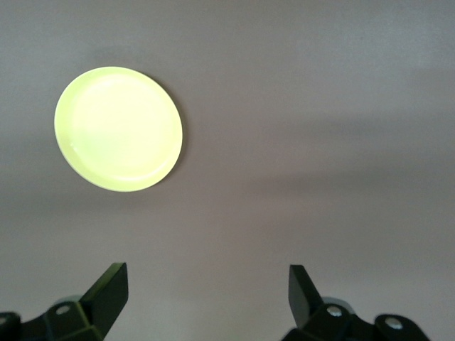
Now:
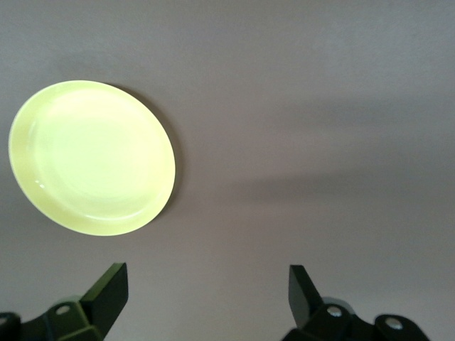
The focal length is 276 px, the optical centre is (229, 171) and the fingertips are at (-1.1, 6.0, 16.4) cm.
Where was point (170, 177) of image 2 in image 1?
[176, 150]
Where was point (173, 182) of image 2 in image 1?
[177, 154]
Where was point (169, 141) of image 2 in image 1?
[180, 122]
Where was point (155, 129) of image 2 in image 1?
[169, 111]
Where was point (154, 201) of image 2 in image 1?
[159, 168]
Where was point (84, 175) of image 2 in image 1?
[108, 142]
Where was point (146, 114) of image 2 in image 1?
[163, 96]
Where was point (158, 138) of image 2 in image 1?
[170, 119]
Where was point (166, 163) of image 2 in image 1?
[173, 139]
